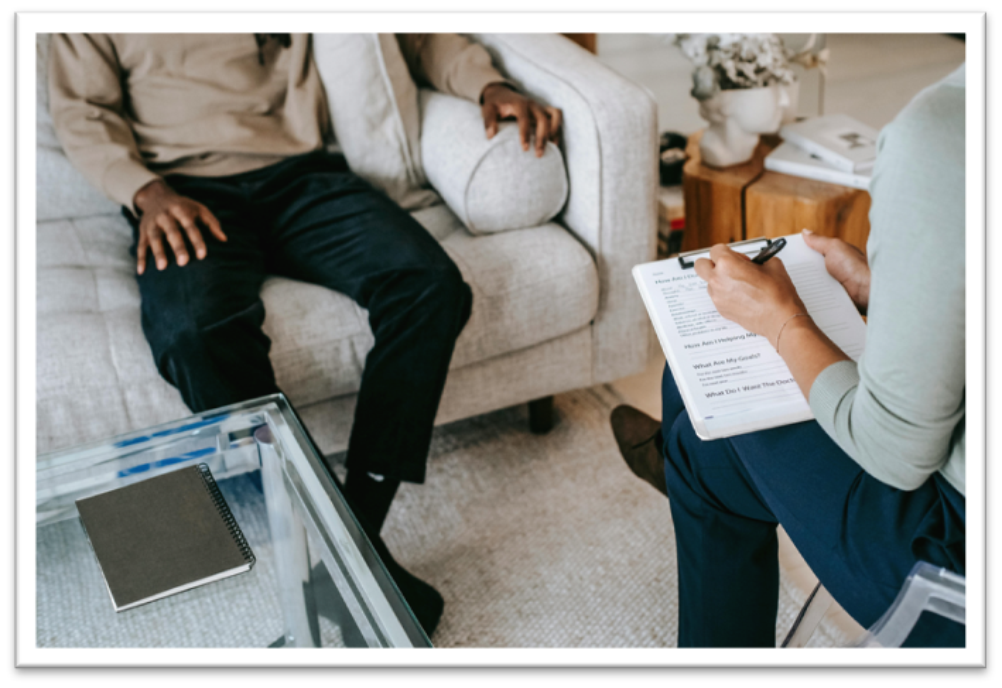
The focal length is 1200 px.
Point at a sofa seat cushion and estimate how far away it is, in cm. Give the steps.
Location: (296, 319)
Edges: (37, 349), (597, 286)
Size in pixels = sqrt((597 - 37)**2 + (349 - 286)**2) = 564 px
Real size ~ 93.3 cm
Distance from the camera = focal length * real size / size in pixels = 1200 * 93.3 / 564 = 198.5 cm
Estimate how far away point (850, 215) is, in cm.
227.8
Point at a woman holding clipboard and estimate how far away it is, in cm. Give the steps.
Location: (858, 410)
Edges: (744, 643), (960, 71)
Size in pixels = sqrt((960 - 744)**2 + (643 - 71)**2) = 611 px
Real size ~ 68.7 cm
Distance from the camera = focal length * real size / size in pixels = 1200 * 68.7 / 611 = 134.9 cm
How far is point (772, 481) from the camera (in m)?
1.425
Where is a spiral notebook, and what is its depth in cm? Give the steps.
Location: (163, 536)
Edges: (91, 543), (239, 530)
Size in pixels = sqrt((239 - 91)**2 + (543 - 530)**2) = 149 px
Real size ~ 18.3 cm
Distance from the camera = focal length * real size / size in pixels = 1200 * 18.3 / 149 = 147.4 cm
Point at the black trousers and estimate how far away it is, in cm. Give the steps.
Location: (329, 256)
Edges: (126, 214), (448, 363)
Size in pixels = sqrt((448 - 126)**2 + (363 - 214)**2) = 355 px
Real size ~ 56.9 cm
Distance from the camera = focal length * real size / size in pixels = 1200 * 56.9 / 355 = 192.3 cm
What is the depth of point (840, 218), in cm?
227.1
